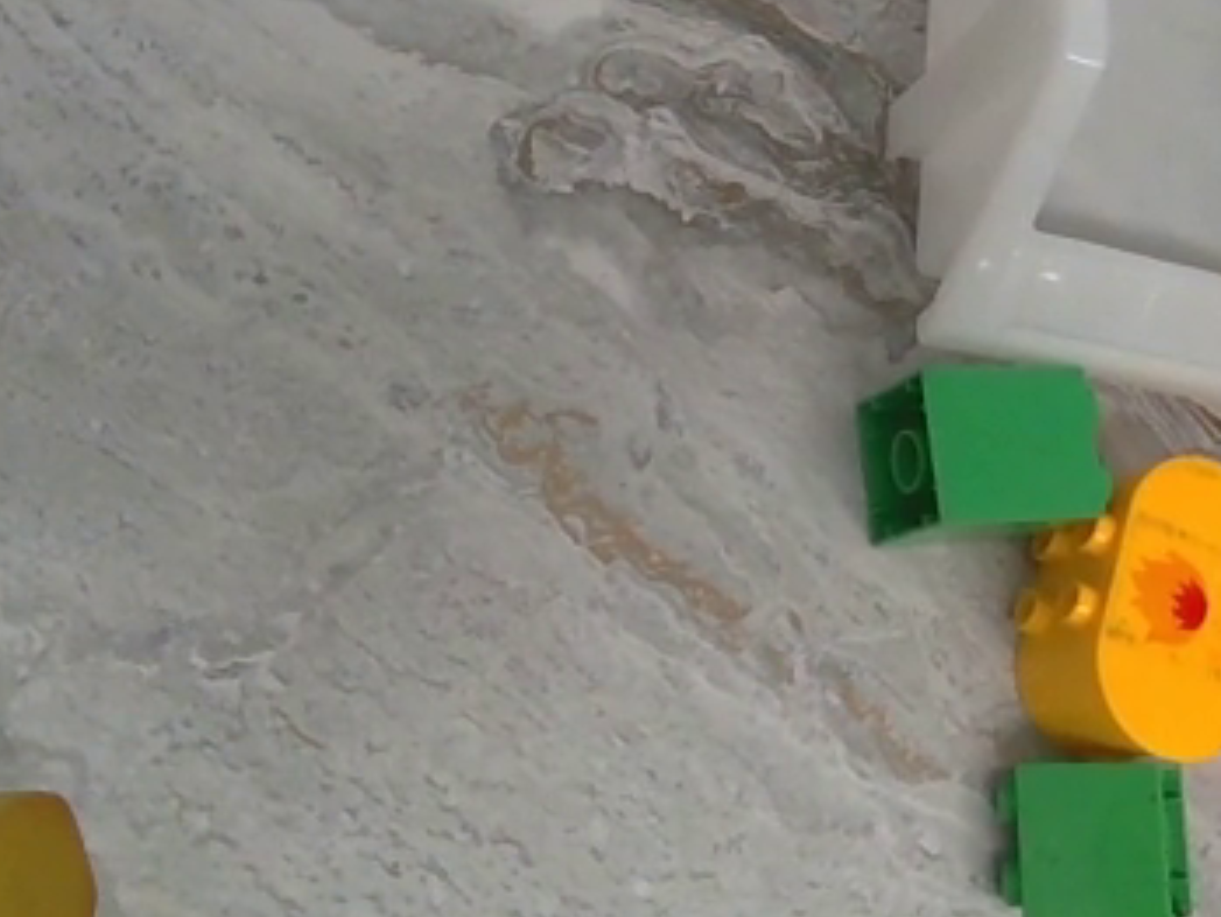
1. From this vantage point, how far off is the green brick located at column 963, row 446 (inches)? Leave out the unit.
10.6
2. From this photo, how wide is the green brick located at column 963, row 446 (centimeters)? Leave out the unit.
3.2
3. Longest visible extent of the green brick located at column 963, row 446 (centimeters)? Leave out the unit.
4.9
